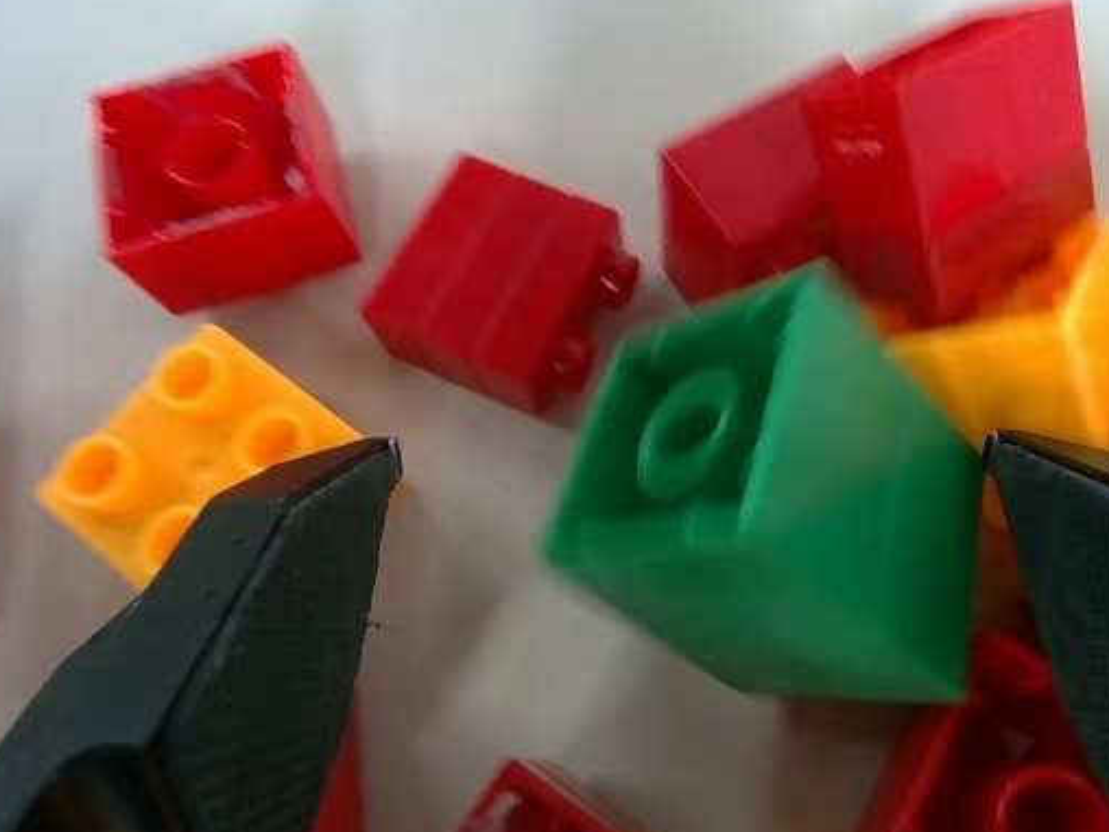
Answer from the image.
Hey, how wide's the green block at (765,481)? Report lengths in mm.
Somewhere near 48 millimeters.

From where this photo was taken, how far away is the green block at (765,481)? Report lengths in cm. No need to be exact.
Depth: 8 centimeters.

